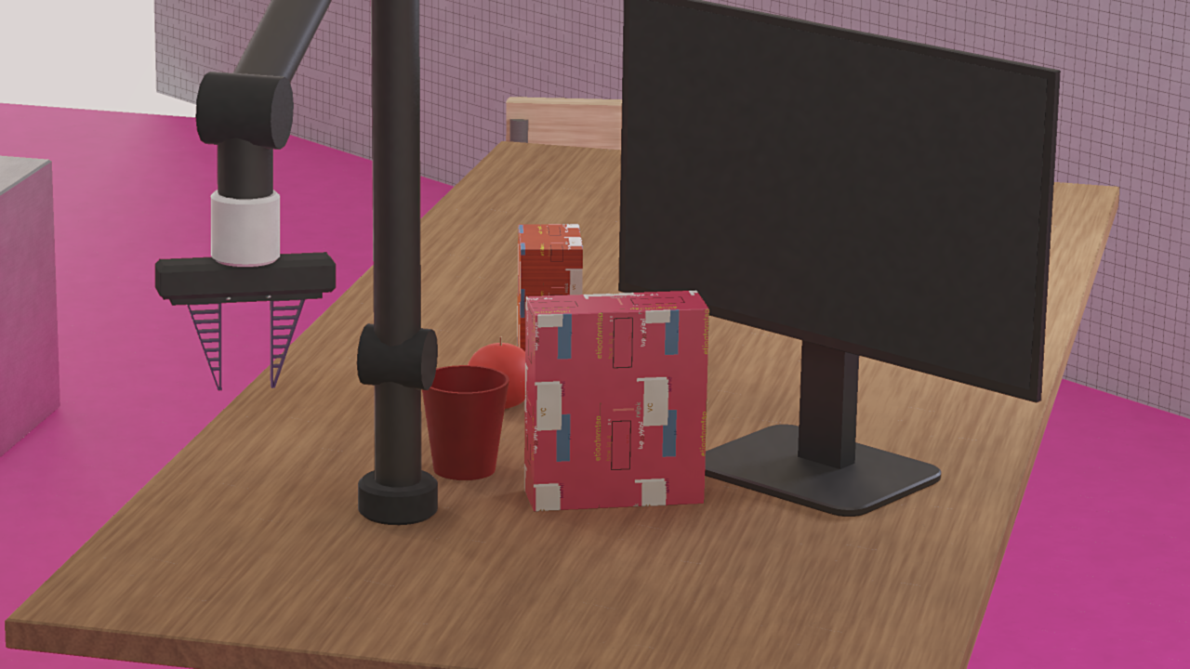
Give the depth of the monitor near <839, 218> relative to the camera. Use m.
Answer: 3.44 meters.
Work out how far the box near <615, 400> is from the camera's viewpoint. Use m.
Answer: 3.40 meters.
Please compute the straight-line distance between the monitor near <839, 218> and the cup near <465, 420>. Use m.
Answer: 0.43 meters.
